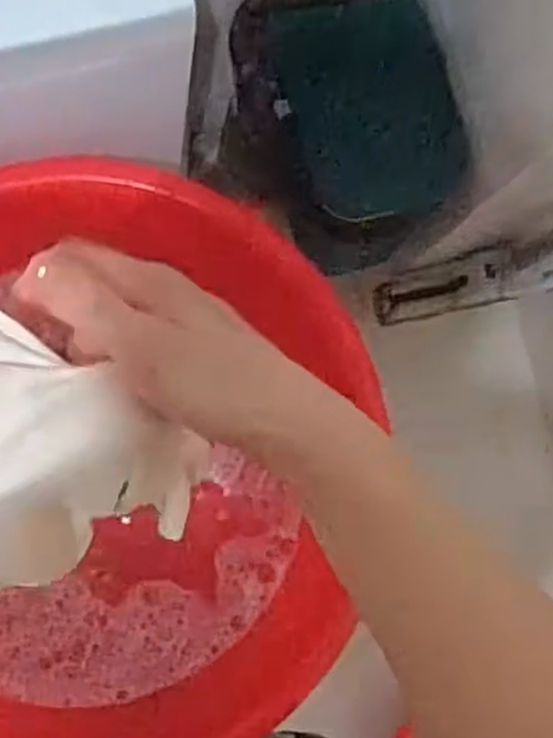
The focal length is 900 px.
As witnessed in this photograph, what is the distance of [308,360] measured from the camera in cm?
80.3

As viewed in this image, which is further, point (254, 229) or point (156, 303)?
point (254, 229)

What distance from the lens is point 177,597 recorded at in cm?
85.0

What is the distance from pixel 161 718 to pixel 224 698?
6.0 centimetres

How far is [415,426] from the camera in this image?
1566 mm

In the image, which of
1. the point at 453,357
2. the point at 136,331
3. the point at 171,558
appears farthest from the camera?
the point at 453,357

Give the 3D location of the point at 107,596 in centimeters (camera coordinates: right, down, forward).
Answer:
(-16.1, 21.8, 84.0)

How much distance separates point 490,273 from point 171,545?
57.0 centimetres

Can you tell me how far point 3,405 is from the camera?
317 millimetres

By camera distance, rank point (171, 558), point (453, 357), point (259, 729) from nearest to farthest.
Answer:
1. point (259, 729)
2. point (171, 558)
3. point (453, 357)

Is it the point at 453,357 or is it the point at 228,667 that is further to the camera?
the point at 453,357

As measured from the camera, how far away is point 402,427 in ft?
5.122

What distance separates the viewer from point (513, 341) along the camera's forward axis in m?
1.447

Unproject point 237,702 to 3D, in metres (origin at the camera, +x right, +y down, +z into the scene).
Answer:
(-0.035, 0.293, 0.775)

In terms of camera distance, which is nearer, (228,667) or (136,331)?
(136,331)

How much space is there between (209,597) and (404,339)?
0.793 meters

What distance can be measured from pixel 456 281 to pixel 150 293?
0.886 m

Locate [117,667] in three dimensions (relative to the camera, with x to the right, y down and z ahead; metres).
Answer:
(-0.152, 0.286, 0.838)

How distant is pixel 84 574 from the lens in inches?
32.93

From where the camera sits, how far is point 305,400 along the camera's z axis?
0.342 m

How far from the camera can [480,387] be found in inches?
58.94

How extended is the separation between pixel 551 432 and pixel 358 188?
2.026 ft
